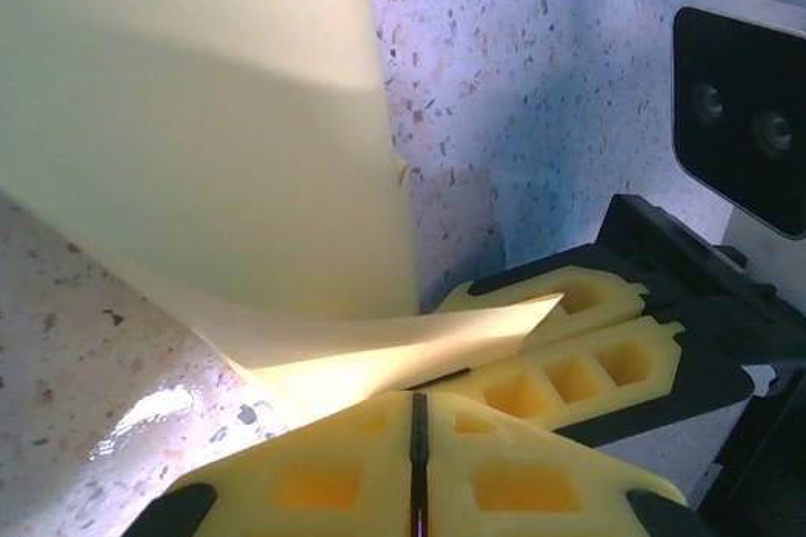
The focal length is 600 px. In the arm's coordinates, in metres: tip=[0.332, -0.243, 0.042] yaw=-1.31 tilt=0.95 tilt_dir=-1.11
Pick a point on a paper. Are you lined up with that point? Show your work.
Paper: at (151, 48)
Going straight down, the gripper lands at: (317, 372)
Offset right in the image ≈ -0.019 m
Offset up in the image ≈ 0.056 m
Image right, in the arm's axes = (cos(yaw), sin(yaw)) = (cos(-1.31), sin(-1.31)) = (0.258, -0.966)
Image up, in the arm's axes = (-sin(yaw), cos(yaw)) = (0.966, 0.258)
Move = offset right × image right + offset up × image up = -0.019 × (0.258, -0.966) + 0.056 × (0.966, 0.258) = (0.049, 0.033) m
Target = tip + move = (0.332, -0.243) + (0.049, 0.033) = (0.381, -0.210) m
Distance to move = √(0.049² + 0.033²) = 0.059 m
Lined up (within 0.02 m)? 0.059 ≥ 0.02, so no
